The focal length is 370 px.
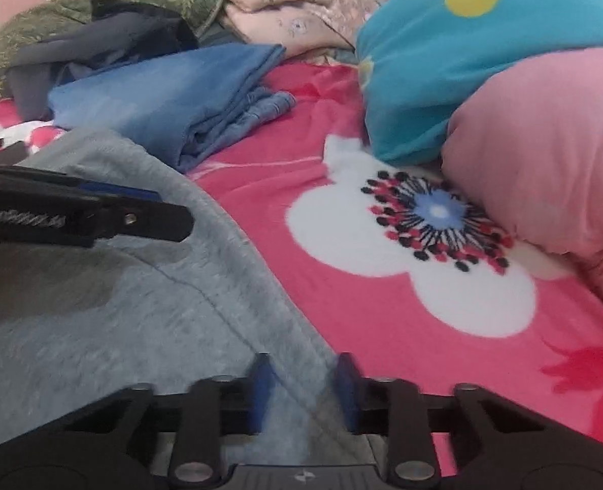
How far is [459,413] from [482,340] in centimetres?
15.7

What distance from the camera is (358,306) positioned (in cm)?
22.2

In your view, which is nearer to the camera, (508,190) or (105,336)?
(105,336)

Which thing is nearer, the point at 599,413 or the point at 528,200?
the point at 599,413

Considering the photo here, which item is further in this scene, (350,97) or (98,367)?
(350,97)

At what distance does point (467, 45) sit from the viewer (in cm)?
27.0

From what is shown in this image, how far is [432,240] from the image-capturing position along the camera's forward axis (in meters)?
0.276

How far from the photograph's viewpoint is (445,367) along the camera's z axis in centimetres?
19.5

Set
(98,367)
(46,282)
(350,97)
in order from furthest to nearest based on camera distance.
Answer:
(350,97) → (46,282) → (98,367)

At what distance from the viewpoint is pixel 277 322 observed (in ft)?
0.507

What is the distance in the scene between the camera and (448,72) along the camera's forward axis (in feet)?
0.895

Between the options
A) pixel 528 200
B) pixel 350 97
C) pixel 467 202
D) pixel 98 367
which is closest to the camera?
pixel 98 367

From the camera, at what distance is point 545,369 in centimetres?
19.5

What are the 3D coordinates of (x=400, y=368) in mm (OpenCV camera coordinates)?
(54, 66, 193)

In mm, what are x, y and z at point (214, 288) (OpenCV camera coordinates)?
(-40, 20, 170)

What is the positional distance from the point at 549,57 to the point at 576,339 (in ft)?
0.704

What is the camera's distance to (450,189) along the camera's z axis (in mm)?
321

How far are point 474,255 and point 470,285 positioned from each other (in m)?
0.035

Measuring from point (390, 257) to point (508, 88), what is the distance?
0.158m

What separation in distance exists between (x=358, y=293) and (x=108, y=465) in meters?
0.191

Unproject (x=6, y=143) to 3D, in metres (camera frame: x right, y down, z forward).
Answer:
(-0.318, -0.117, 0.308)

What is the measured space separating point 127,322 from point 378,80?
12.19 inches

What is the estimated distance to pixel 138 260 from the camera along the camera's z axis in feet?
0.571
